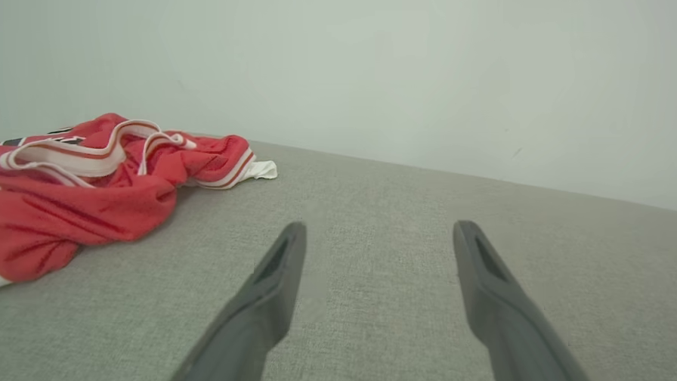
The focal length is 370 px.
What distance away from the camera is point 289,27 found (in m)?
0.598

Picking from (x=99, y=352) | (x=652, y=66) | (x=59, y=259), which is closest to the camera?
(x=99, y=352)

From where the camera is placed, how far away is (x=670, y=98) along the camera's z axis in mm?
565

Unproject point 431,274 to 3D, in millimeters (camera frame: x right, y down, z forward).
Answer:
(72, 64, 273)

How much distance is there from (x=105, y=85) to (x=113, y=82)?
0.69 inches

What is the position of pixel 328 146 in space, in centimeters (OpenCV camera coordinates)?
(-1.7, -7.9, 66.5)

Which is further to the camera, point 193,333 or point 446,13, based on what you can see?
point 446,13

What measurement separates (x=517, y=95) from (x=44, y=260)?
639mm

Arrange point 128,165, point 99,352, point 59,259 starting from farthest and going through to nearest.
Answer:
point 128,165 → point 59,259 → point 99,352

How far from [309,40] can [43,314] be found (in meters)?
0.508

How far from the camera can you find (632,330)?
0.783 feet

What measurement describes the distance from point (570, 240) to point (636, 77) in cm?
41.3

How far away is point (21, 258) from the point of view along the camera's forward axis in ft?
0.782

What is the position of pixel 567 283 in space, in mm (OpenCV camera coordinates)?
(191, 77, 280)

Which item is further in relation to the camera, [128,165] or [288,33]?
[288,33]

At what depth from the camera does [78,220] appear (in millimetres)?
263

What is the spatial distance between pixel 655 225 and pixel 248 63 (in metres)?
0.637

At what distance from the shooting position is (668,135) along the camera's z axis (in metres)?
0.587

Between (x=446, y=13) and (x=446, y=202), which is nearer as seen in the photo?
(x=446, y=202)

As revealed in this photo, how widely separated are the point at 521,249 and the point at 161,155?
33.0 centimetres

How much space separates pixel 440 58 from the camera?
0.590 metres

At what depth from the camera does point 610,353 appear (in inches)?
8.70

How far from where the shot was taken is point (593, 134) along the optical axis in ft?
1.983
